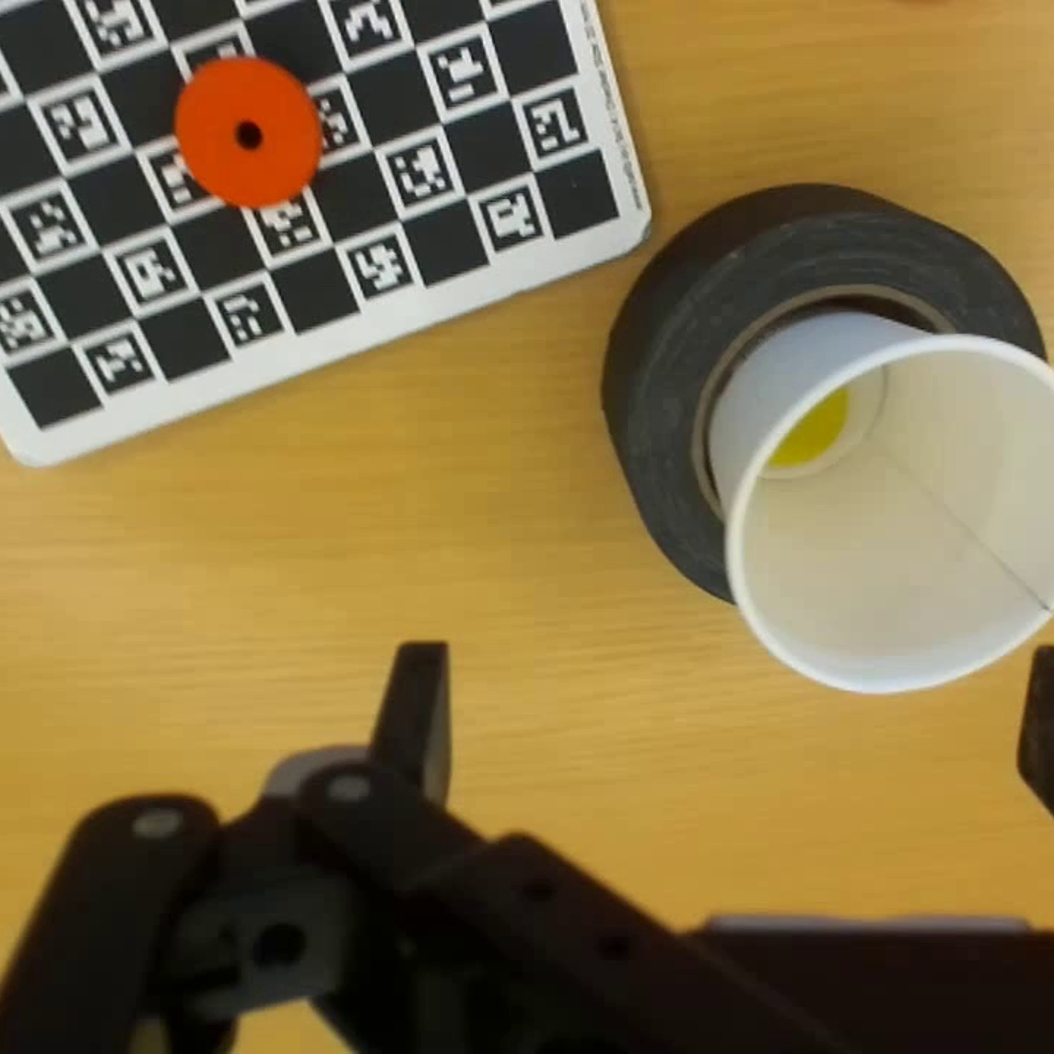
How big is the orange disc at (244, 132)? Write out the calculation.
Actual size ≈ 3.7 cm
Edge pixels: (176, 132), (321, 132)
Apparent size = 321 - 176 = 145 px
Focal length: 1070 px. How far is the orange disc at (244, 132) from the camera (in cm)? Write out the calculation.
Distance = focal length × actual size / apparent size = 1070 × 3.7 / 145 = 27.3 cm
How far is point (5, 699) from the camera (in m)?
0.37
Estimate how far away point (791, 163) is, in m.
0.31
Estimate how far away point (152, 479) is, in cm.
34.1
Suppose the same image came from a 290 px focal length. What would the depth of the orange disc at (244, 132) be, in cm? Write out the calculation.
Distance = focal length × actual size / apparent size = 290 × 3.7 / 145 = 7.4 cm
